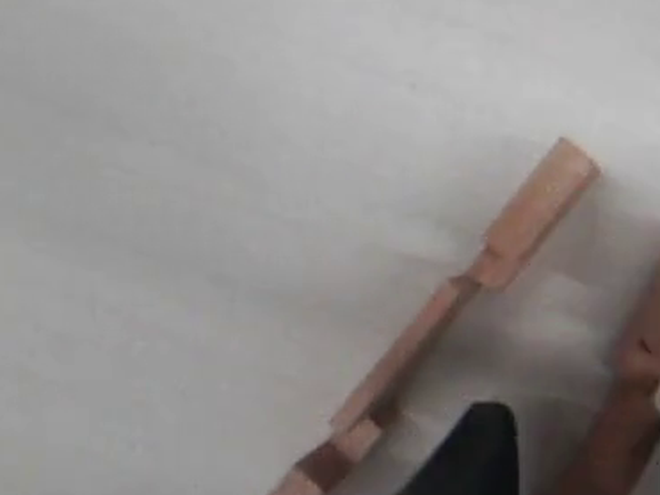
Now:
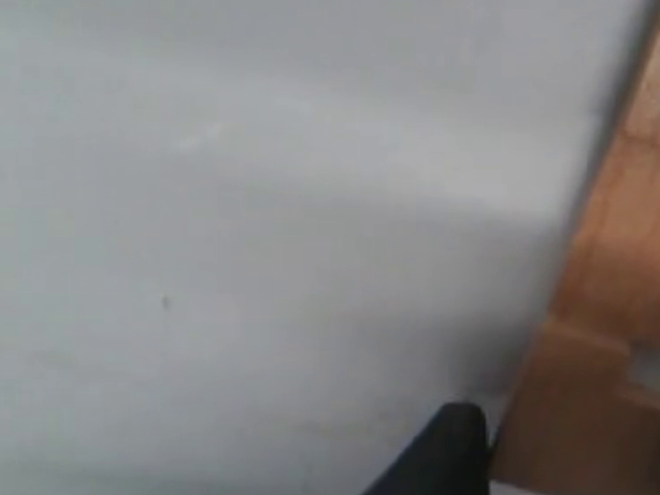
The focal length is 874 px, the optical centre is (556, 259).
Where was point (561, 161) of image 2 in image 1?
out of view
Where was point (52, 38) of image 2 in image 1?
out of view
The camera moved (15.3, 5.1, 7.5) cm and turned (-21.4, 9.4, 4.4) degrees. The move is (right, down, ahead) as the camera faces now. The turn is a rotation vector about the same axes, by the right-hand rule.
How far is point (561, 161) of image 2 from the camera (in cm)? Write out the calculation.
Same point in image 1: out of view, so can't triangulate
Depth ~ 11.4 cm
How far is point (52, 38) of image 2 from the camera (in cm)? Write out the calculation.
Same point in image 1: out of view, so can't triangulate
Depth ~ 10.2 cm
